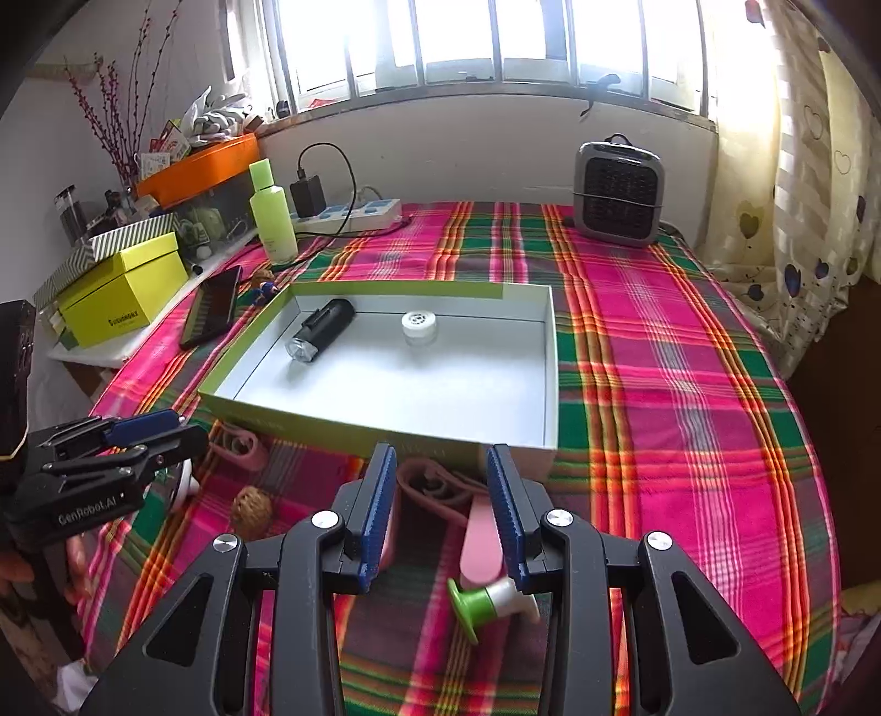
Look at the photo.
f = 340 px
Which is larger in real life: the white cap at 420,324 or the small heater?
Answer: the small heater
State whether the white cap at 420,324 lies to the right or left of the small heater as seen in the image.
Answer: left
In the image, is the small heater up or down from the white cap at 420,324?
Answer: up
